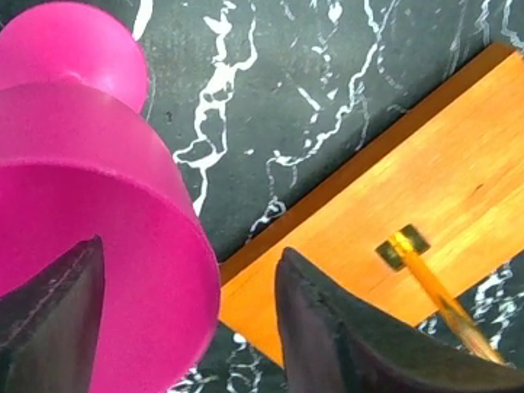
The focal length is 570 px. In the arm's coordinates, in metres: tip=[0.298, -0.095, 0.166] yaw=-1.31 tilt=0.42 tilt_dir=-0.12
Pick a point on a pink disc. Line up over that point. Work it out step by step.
Pink disc: pixel (57, 41)
Going straight down, the gripper lands at: (187, 259)
Error right in the picture: about -0.039 m
Error up in the picture: about 0.025 m
Picture right, in the arm's axes = (cos(yaw), sin(yaw)) = (cos(-1.31), sin(-1.31)) = (0.258, -0.966)
Picture up, in the arm's axes = (-sin(yaw), cos(yaw)) = (0.966, 0.258)
Move = error right * picture right + error up * picture up = -0.039 * (0.258, -0.966) + 0.025 * (0.966, 0.258) = (0.014, 0.044) m
New position = tip + move = (0.298, -0.095) + (0.014, 0.044) = (0.312, -0.051) m
Distance to move = sqrt(0.014^2 + 0.044^2) = 0.046 m
Lined up already (within 0.02 m)? 0.046 >= 0.02, so no
